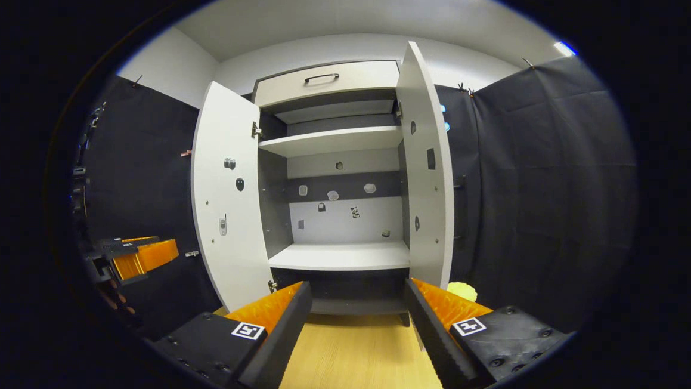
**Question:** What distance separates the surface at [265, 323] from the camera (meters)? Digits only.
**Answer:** 0.079

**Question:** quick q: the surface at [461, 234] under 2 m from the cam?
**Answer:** Yes

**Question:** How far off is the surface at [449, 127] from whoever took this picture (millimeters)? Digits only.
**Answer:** 970

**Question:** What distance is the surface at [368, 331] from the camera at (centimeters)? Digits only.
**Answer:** 52.8

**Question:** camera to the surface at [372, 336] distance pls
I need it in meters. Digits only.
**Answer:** 0.498

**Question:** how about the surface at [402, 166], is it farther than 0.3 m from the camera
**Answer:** Yes

